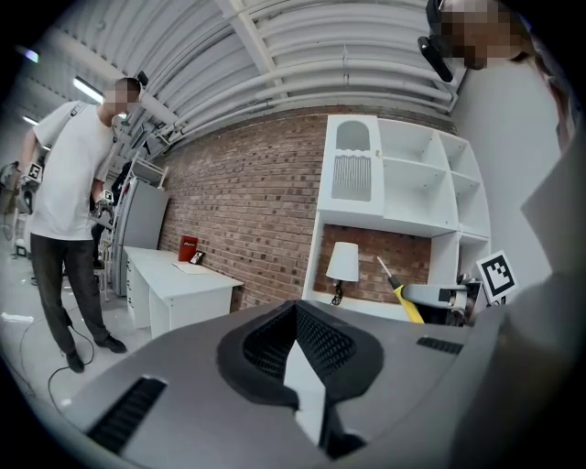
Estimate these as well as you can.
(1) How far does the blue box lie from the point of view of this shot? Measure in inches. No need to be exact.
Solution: no blue box visible
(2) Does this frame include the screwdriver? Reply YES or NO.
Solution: YES
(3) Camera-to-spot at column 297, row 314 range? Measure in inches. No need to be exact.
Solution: 4 inches
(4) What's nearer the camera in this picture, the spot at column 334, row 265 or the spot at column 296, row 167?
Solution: the spot at column 334, row 265
